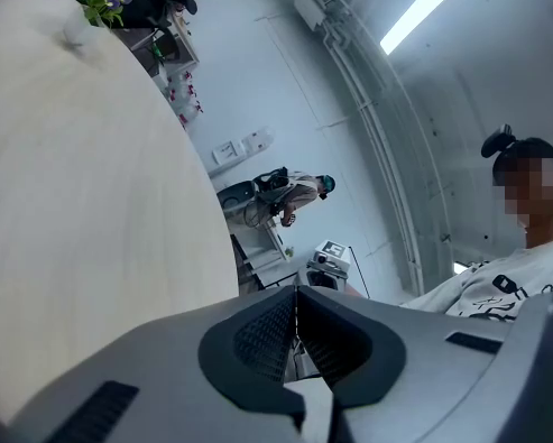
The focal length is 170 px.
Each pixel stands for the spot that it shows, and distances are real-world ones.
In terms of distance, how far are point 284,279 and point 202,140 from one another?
281.7 centimetres

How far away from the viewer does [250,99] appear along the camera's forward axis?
2.506 metres

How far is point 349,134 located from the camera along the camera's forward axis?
9.035 feet

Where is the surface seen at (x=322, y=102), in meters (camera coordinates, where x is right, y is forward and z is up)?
(0.810, 2.600, 2.173)

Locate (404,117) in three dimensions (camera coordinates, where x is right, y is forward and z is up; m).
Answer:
(2.197, 2.144, 1.791)

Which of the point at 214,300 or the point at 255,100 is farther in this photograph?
the point at 255,100

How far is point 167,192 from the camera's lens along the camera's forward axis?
43.8 centimetres

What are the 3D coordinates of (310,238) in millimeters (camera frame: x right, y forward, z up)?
(617, 3098, -317)

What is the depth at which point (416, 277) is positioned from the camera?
10.050 feet

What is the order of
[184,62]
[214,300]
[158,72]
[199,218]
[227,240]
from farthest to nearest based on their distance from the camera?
[184,62], [158,72], [227,240], [199,218], [214,300]

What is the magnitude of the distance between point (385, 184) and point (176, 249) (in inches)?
145.74

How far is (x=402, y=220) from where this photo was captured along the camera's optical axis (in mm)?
2745

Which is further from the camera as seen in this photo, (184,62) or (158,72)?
(184,62)

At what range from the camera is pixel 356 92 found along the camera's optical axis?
2.122 meters

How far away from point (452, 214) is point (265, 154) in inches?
155.49

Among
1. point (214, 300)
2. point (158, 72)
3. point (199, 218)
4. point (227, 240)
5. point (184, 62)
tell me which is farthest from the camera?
point (184, 62)

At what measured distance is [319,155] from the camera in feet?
9.166

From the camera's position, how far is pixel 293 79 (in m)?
2.472

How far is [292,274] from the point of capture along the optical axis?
317.1 centimetres

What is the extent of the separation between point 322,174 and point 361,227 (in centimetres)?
134.4

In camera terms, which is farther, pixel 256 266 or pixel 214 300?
pixel 256 266

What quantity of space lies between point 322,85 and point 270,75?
38.63 inches

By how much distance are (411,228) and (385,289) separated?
5.949 feet
